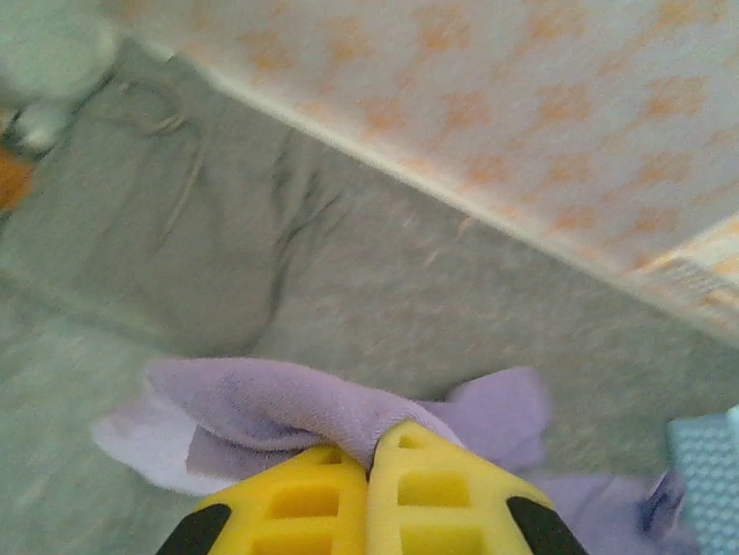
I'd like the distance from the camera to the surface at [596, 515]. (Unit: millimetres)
It's 497 mm away.
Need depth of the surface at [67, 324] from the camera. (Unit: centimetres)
It's 36.3 cm away.
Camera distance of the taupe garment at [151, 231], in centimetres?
Somewhere near 37.7 cm.
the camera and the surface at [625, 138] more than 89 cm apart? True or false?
false
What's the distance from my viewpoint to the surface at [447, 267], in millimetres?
It's 531 mm away.
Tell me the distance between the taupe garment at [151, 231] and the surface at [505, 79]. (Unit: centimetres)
The distance is about 35.4 cm.
